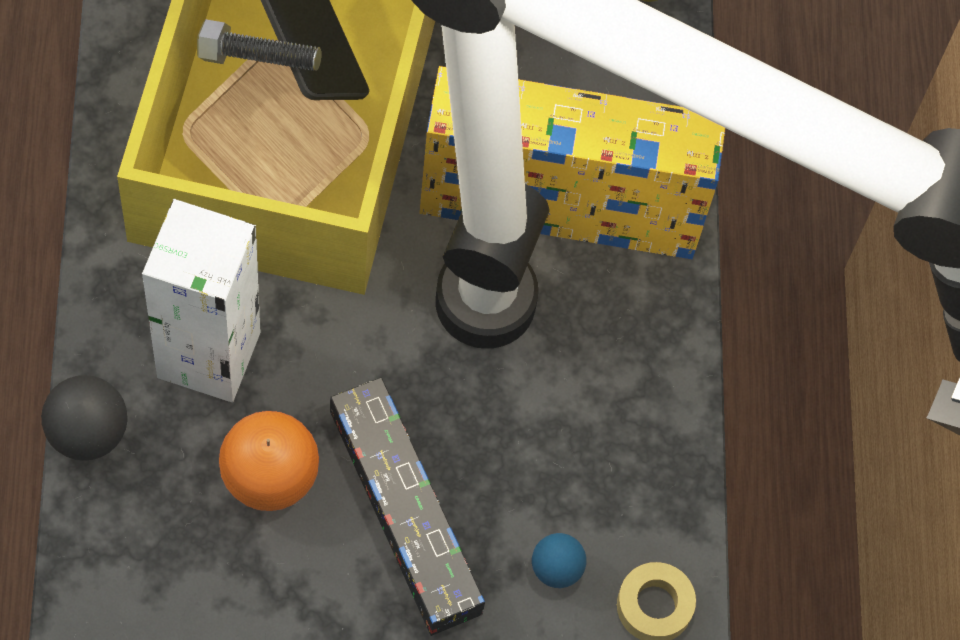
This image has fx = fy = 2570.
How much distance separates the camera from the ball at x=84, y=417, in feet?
6.5
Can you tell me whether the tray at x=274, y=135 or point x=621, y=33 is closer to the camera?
point x=621, y=33
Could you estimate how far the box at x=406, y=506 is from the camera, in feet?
6.6
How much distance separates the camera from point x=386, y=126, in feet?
6.7
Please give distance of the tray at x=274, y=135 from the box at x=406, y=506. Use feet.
1.1
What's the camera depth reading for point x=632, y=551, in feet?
6.7
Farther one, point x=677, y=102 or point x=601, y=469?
point x=601, y=469
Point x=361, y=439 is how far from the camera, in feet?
6.6
